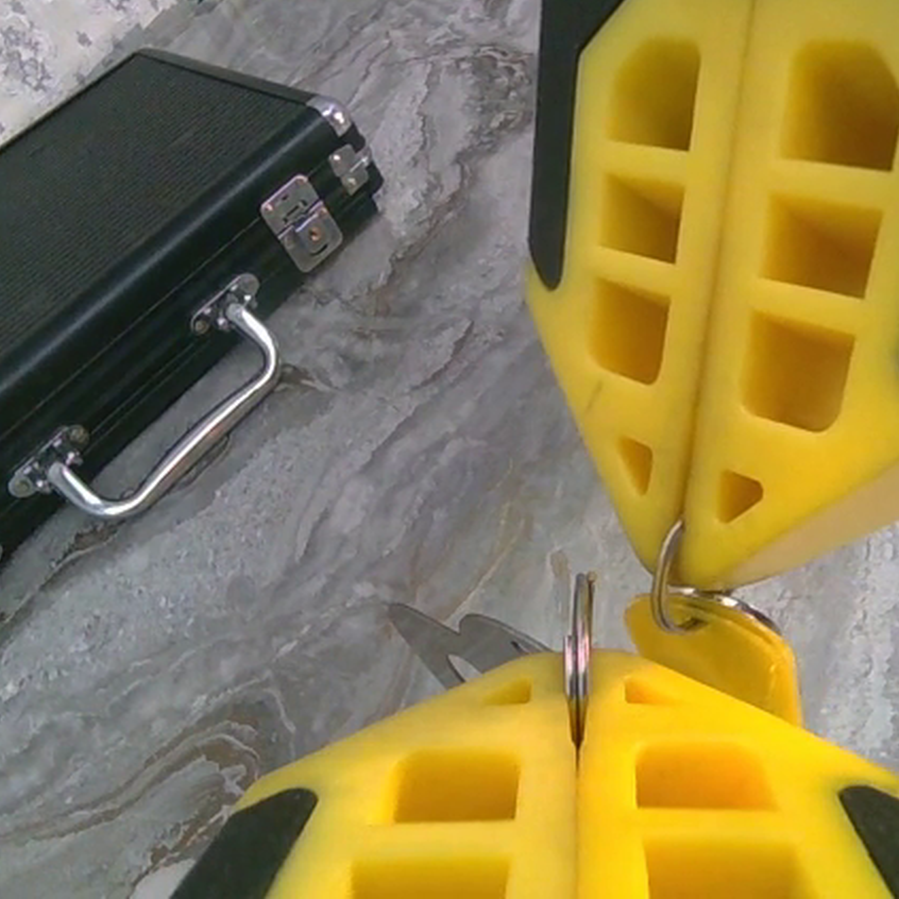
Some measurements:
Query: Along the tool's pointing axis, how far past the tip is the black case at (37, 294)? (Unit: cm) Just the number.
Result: 25.8
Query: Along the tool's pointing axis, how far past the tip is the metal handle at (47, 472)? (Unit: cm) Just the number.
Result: 21.0
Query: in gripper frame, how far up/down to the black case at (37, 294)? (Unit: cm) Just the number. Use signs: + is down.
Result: 4.1
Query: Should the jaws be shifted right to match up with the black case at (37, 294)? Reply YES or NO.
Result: NO
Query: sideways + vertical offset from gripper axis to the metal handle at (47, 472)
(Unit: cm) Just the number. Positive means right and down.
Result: [-20.7, 9.9]
